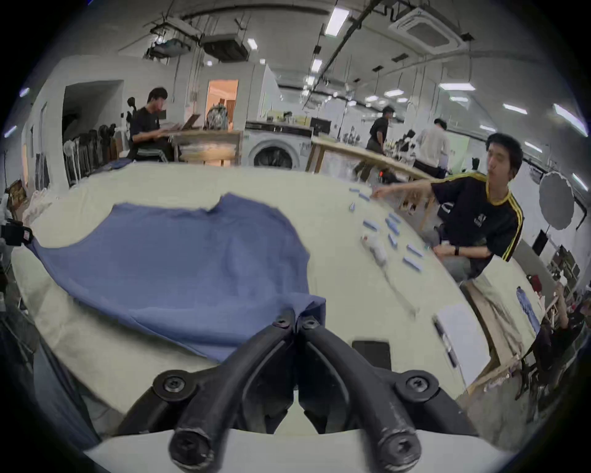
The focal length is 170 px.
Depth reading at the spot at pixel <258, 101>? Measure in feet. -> 15.6
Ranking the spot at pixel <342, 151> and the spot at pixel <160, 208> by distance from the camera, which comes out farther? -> spot at pixel <342, 151>
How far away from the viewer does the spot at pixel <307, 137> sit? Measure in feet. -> 4.4
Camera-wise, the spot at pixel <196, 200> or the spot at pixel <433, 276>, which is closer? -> spot at pixel <433, 276>
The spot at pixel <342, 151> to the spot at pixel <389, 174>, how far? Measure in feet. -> 9.6
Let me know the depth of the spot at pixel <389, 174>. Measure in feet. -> 11.8
